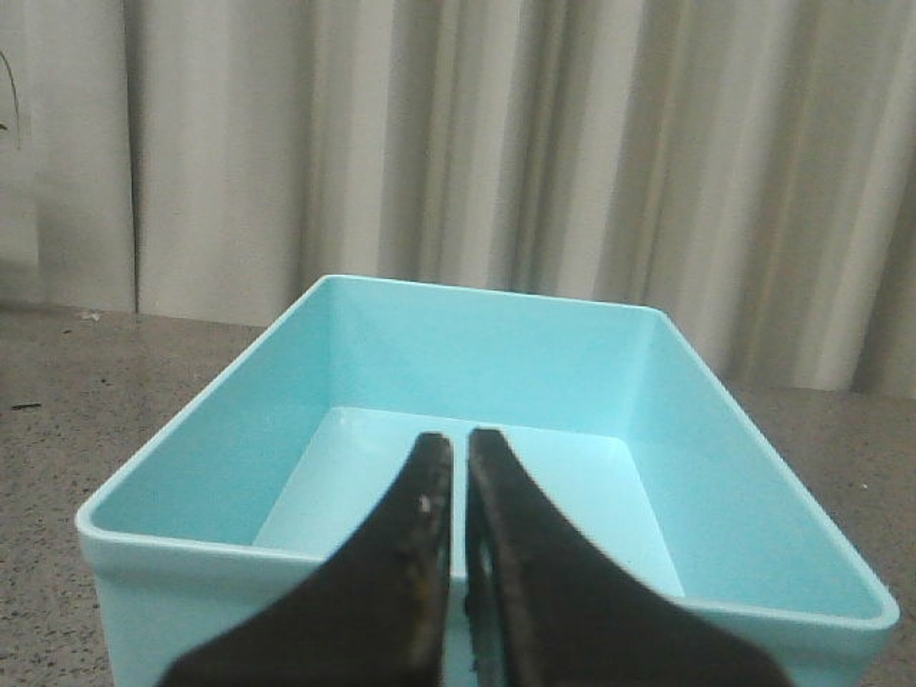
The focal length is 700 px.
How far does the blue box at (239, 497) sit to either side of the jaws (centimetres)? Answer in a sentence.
Seen from the wrist camera, the blue box at (239, 497) is offset from the fingertips by 10.2 centimetres left.
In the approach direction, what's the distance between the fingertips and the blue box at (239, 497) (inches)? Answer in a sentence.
Along where the gripper points, the separation between its tips and the blue box at (239, 497) is 7.5 inches.
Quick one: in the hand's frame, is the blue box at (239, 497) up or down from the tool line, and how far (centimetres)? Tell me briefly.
Shift 12.8 centimetres down.
